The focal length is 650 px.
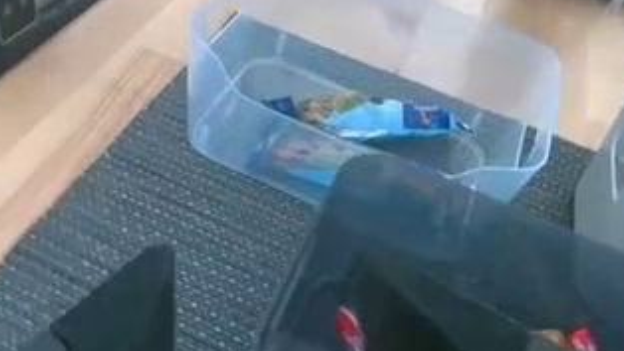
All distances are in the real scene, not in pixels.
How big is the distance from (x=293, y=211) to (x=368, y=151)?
0.228 ft

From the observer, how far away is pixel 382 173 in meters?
0.30

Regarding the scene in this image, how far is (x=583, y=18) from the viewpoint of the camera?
65.1cm

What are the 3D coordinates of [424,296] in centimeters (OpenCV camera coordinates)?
(1.4, 1.6, 8.9)

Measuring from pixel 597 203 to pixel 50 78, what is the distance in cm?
34.2

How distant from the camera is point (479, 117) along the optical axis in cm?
47.2

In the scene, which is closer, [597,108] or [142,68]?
[142,68]

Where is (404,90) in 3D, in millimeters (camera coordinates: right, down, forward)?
(65, -62, 489)

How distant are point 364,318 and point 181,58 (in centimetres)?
37.8

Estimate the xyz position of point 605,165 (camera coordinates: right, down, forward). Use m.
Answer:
(0.171, -0.006, 0.416)

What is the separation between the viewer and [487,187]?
33.7cm

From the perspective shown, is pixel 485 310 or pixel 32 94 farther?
pixel 32 94

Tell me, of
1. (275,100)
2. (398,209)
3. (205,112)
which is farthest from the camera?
(275,100)

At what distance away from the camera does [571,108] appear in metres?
0.53

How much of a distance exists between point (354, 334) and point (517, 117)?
230 mm

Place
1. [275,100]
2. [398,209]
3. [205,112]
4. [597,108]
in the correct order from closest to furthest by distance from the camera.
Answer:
[398,209]
[205,112]
[275,100]
[597,108]

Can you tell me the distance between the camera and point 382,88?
0.48 metres

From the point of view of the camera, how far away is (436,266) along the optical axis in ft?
1.10

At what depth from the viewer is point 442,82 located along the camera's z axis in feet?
1.62

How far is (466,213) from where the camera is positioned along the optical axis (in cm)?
30.5

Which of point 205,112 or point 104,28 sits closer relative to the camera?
point 205,112

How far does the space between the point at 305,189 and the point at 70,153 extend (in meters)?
0.14

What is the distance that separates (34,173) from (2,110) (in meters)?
0.06
